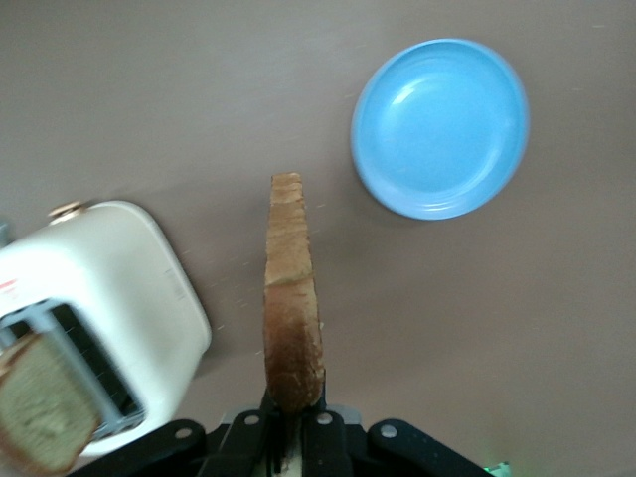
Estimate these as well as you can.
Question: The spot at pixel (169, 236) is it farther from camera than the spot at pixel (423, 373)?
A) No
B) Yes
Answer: A)

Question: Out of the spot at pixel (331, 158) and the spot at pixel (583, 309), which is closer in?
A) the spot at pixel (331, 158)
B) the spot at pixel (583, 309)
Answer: A)

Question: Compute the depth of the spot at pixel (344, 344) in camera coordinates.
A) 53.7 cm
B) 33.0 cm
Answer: A)

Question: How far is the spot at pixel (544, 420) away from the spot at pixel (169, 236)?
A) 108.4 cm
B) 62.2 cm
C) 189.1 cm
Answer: B)

